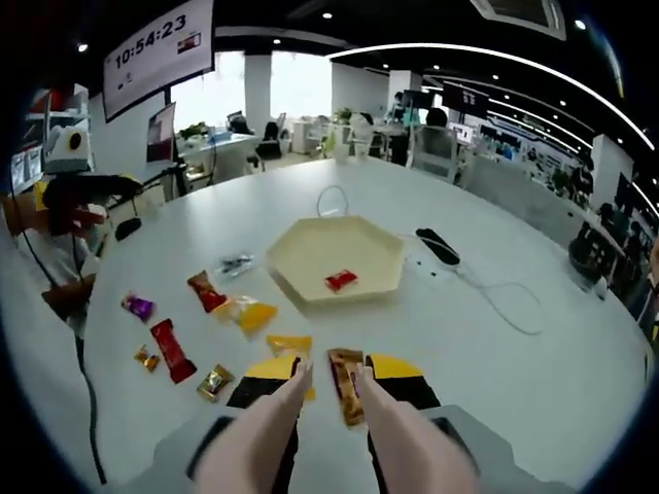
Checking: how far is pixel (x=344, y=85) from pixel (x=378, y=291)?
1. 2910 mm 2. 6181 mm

2

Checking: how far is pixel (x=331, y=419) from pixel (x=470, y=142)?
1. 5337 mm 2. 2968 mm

2

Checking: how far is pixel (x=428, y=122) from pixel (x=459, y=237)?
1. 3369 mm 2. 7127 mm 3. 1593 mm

3

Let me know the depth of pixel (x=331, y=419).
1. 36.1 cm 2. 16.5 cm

2

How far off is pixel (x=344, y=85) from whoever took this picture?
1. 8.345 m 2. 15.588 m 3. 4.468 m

3

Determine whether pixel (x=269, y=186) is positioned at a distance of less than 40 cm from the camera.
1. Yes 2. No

2

